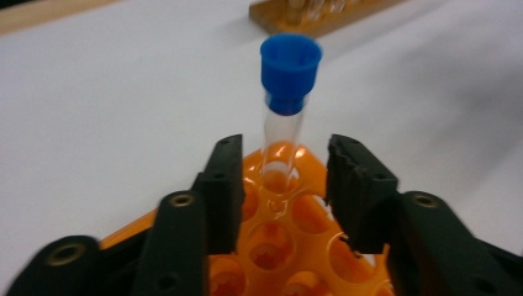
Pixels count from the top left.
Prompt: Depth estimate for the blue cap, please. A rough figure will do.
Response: 3 inches

